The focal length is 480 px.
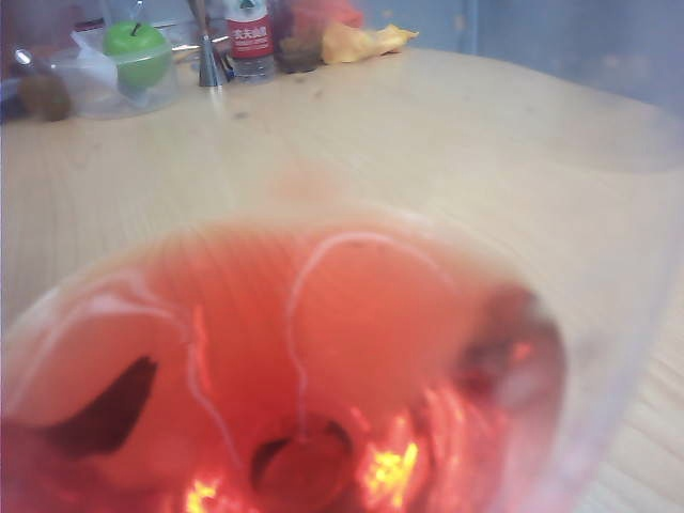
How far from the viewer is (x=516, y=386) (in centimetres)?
23.2

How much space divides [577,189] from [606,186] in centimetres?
2.3

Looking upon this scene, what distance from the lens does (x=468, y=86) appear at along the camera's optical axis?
0.690 metres

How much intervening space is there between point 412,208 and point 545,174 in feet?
0.415

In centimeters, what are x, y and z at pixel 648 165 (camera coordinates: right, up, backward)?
(25.4, 7.6, -41.4)

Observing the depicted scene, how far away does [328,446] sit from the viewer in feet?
0.710

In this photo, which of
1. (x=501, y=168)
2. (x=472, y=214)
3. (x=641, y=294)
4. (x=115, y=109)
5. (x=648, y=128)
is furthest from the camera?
(x=115, y=109)

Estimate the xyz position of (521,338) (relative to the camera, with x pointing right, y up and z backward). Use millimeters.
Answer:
(90, -44, -255)

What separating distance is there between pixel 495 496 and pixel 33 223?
0.405m

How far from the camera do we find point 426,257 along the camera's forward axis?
1.079ft

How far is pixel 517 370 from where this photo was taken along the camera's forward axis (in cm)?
23.9

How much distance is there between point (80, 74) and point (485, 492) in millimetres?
674

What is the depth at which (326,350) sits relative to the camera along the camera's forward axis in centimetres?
26.6

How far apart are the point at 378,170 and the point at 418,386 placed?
25.8 centimetres

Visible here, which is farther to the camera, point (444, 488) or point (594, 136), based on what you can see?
point (594, 136)

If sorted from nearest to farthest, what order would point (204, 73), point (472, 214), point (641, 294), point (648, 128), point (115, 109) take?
1. point (641, 294)
2. point (472, 214)
3. point (648, 128)
4. point (115, 109)
5. point (204, 73)

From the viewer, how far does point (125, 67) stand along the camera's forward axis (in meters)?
0.629

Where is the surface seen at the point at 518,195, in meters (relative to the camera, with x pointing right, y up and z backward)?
(0.136, 0.048, -0.388)

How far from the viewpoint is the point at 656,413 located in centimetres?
20.5

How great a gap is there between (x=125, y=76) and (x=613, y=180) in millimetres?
584

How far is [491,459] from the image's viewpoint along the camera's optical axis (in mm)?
201

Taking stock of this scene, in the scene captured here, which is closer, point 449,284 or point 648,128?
point 449,284

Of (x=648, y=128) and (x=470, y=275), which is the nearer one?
(x=470, y=275)
